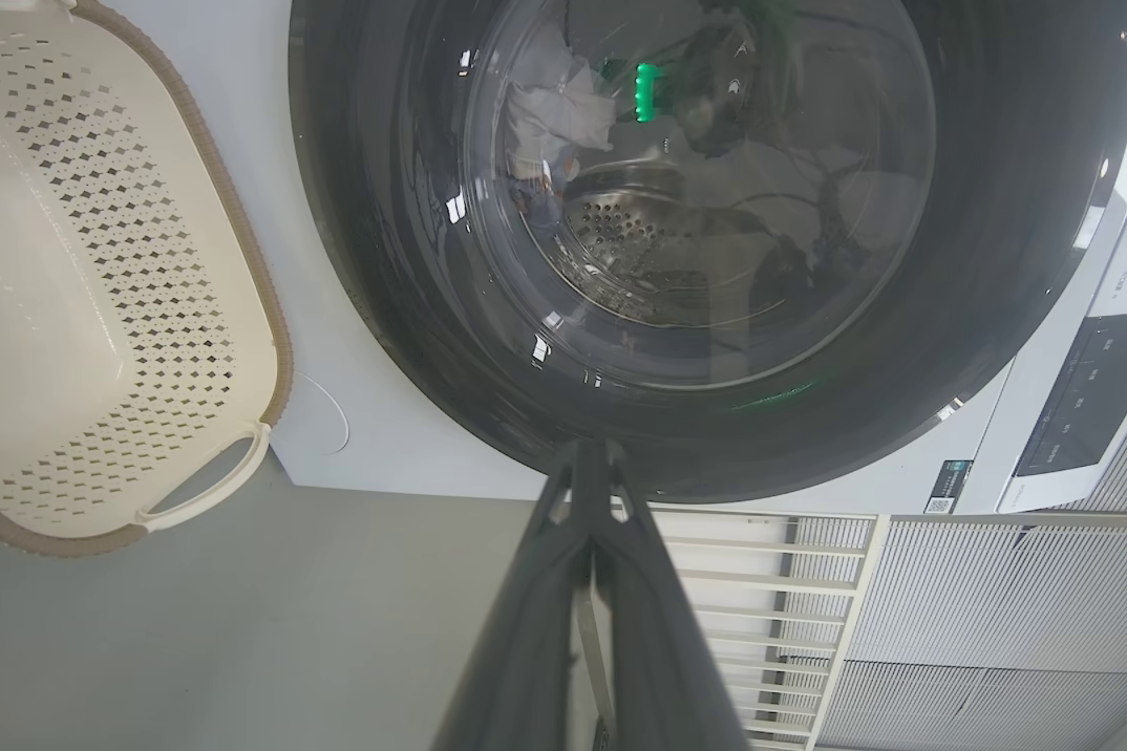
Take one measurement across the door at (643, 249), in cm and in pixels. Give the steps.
Actual size ≈ 43.6 cm
Opposite edges: (328, 249), (1068, 249)
Size in the image = 1068 - 328 = 740 px
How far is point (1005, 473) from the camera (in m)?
0.415
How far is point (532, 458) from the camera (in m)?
0.403
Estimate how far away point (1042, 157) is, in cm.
25.1
